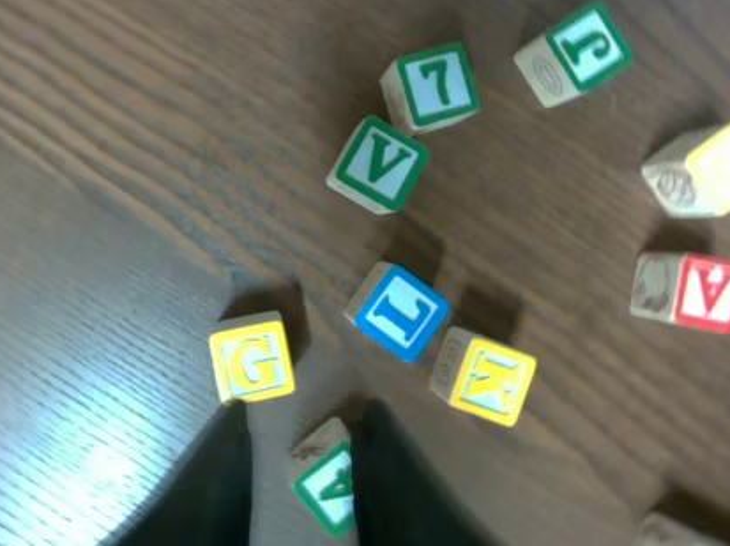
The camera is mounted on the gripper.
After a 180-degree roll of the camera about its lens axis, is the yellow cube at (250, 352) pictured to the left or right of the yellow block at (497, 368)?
right
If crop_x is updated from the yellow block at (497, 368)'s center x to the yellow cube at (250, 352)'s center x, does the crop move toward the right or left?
left
